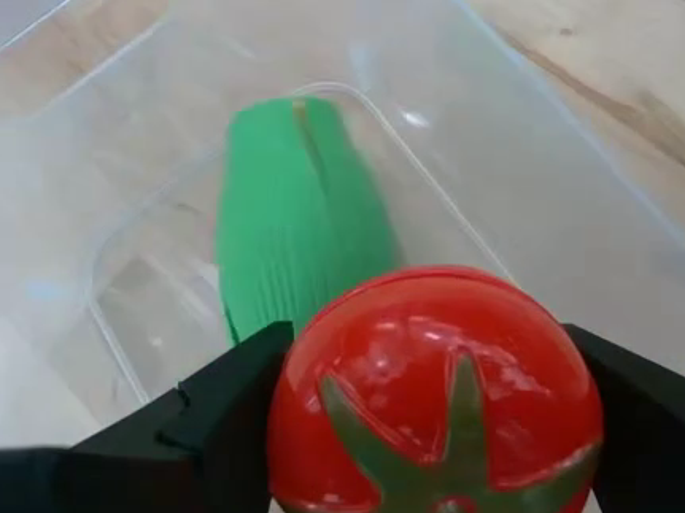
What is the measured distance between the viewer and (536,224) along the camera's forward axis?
0.509ft

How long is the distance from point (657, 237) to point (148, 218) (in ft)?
0.546

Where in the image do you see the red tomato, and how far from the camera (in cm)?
[433,401], 6.5 cm

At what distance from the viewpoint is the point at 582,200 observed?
153mm

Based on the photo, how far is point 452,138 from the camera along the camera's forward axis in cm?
16.7

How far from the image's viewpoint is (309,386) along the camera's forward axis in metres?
0.070

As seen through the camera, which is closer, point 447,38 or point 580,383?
point 580,383

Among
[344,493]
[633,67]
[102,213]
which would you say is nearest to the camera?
[344,493]

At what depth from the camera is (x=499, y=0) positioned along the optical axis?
0.571ft

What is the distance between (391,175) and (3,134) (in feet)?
0.500

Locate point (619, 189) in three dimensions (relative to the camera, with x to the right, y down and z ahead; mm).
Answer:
(85, -21, 152)

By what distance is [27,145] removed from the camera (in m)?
0.205

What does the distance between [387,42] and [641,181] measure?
9.7 centimetres

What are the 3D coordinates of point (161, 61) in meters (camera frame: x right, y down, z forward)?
(-0.067, -0.073, 0.199)

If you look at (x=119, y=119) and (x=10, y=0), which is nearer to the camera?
(x=119, y=119)

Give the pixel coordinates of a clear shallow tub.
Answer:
(541, 154)

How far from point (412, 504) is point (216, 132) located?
15.3 cm

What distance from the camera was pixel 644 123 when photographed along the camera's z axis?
15.4 centimetres

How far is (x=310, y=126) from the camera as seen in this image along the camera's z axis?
0.166 metres
